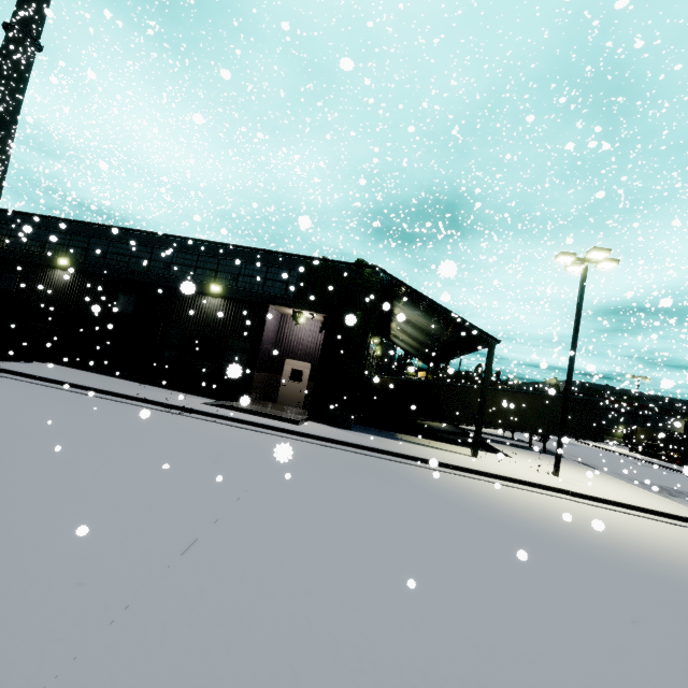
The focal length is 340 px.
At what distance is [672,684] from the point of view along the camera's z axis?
3910 millimetres

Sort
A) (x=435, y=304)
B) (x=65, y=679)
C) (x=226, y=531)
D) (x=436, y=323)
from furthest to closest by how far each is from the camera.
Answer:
(x=436, y=323) > (x=435, y=304) > (x=226, y=531) > (x=65, y=679)

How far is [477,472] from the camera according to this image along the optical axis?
500 inches

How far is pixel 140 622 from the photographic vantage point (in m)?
3.29

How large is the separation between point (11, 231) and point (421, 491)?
25.9m

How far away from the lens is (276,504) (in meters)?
6.67

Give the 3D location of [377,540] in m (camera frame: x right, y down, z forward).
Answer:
(0.59, 3.42, 6.00)

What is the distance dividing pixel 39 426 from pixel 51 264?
1510 centimetres

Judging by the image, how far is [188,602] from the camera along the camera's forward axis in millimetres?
3658

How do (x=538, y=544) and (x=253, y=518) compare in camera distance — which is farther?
(x=538, y=544)

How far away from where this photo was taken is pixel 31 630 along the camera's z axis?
2.98 metres

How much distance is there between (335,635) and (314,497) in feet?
12.7

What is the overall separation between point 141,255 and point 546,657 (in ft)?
70.6

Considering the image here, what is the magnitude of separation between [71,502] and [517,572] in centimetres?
729

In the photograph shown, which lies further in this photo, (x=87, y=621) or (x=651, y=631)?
(x=651, y=631)

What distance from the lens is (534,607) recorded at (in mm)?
4906

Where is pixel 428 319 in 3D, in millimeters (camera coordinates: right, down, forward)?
(4772, -1368, 19453)

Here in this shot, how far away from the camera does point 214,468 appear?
8.02 m

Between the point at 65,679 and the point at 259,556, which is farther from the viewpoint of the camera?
the point at 259,556

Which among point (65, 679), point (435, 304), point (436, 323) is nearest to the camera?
point (65, 679)

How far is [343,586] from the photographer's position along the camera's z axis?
4484 mm

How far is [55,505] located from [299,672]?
4.33m

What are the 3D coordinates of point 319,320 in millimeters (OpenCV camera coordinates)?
(-1332, -1272, 18938)
